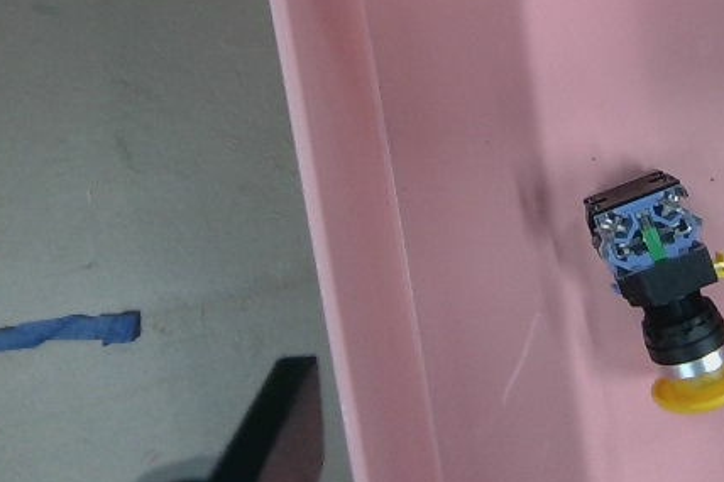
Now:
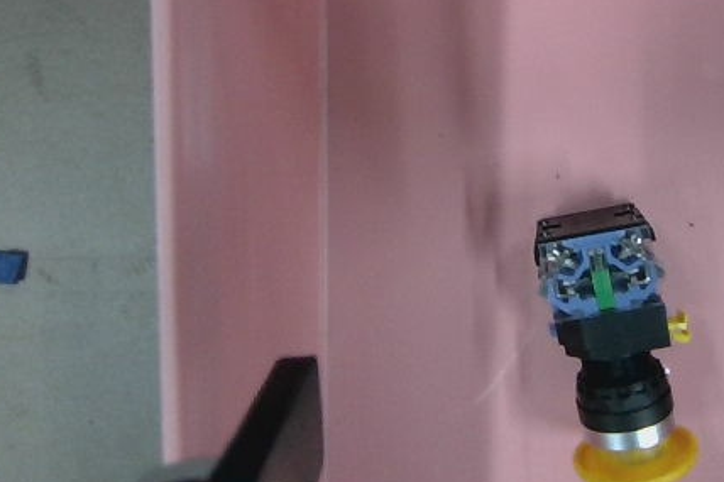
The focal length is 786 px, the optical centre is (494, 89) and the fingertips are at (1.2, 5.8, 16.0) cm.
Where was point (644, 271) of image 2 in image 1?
[684, 223]
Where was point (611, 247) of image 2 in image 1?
[654, 208]
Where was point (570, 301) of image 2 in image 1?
[628, 259]
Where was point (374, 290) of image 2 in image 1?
[454, 285]
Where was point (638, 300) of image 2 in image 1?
[684, 247]
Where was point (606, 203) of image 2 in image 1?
[638, 174]
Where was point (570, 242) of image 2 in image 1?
[619, 210]
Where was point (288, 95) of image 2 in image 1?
[363, 129]
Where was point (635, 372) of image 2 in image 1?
[692, 309]
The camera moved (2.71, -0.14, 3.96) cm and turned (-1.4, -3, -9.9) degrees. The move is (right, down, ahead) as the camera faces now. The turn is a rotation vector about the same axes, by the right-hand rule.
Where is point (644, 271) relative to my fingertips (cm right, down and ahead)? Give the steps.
Same point in image 1: (684, 223)
Lens distortion: small
Corrected for the turn = (684, 223) rotated by (1.4, 3, 9.9) degrees = (702, 240)
Disparity in x = 702 − 644 = 58 px
Pixels from centre = 702 − 494 = 208 px
Depth = (focal length × move right − pixels from centre × move ahead) ÷ disparity = (786 × 2.71 − 208 × 3.96) ÷ 58 = (2130.06 − 823.68) ÷ 58 = 1306.38 ÷ 58 = 22.5 cm
Right of the camera = (x − centre x) × depth ÷ focal length = (644 − 494) × 22.5 ÷ 786 = 4.3 cm
Down from the camera = (y − centre y) × depth ÷ focal length = (271 − 89) × 22.5 ÷ 786 = 5.2 cm
From the fingertips = (right, down, depth) − fingertips = (4.3, 5.2, 22.5) − (1.2, 5.8, 16.0) = (3.1, -0.6, 6.5) cm
Between the fingers? no
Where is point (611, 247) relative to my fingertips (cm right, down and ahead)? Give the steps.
Same point in image 1: (654, 208)
Lens distortion: small
Corrected for the turn = (654, 208) rotated by (1.4, 3, 9.9) degrees = (675, 219)
Disparity in x = 675 − 611 = 64 px
Pixels from centre = 675 − 494 = 181 px
Depth = (focal length × move right − pixels from centre × move ahead) ÷ disparity = (786 × 2.71 − 181 × 3.96) ÷ 64 = (2130.06 − 716.76) ÷ 64 = 1413.3 ÷ 64 = 22.1 cm
Right of the camera = (x − centre x) × depth ÷ focal length = (611 − 494) × 22.1 ÷ 786 = 3.3 cm
Down from the camera = (y − centre y) × depth ÷ focal length = (247 − 89) × 22.1 ÷ 786 = 4.4 cm
From the fingertips = (right, down, depth) − fingertips = (3.3, 4.4, 22.1) − (1.2, 5.8, 16.0) = (2.1, -1.4, 6.1) cm
Between the fingers? no
